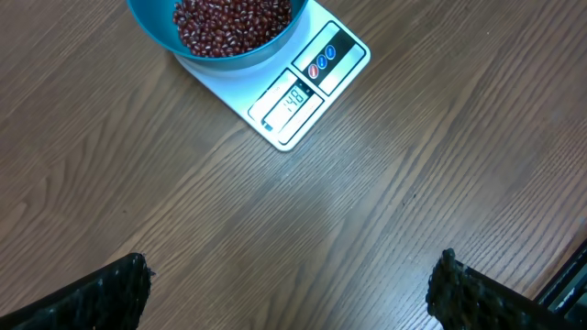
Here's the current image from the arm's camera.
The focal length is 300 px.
how should the end effector move to reach the scale at pixel (303, 92), relative to itself
A rough figure will do.
Answer:
0 inches to the right, 0 inches up, 10 inches forward
